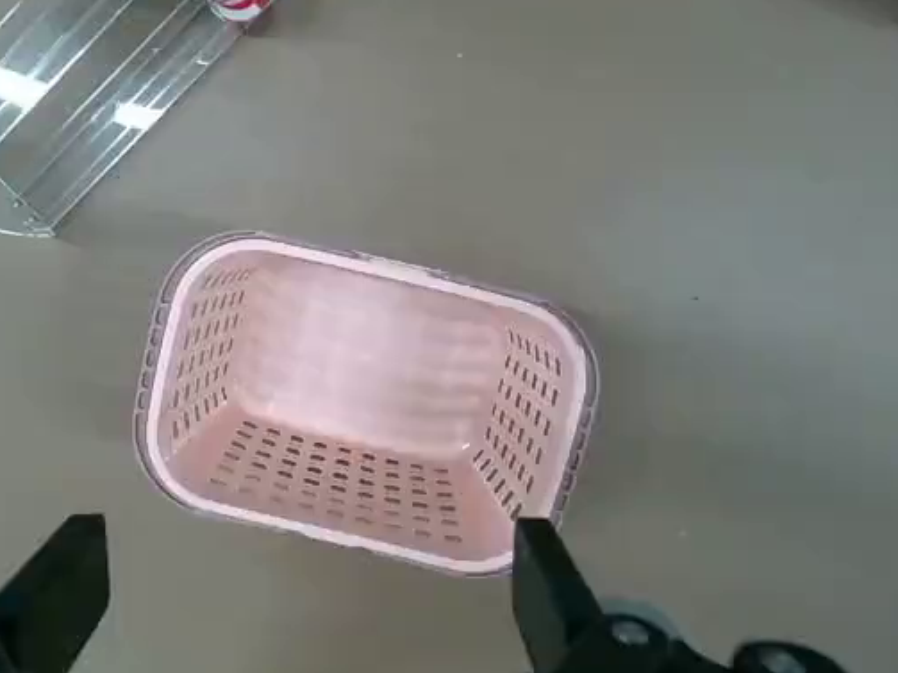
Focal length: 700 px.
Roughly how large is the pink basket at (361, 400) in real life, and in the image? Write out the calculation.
Actual size ~ 29.9 cm
Edges: (146, 350), (580, 454)
Size in pixels = sqrt((580 - 146)**2 + (454 - 350)**2) = 446 px
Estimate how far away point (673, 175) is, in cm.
61.2
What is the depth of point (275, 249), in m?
0.456
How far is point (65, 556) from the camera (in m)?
0.121
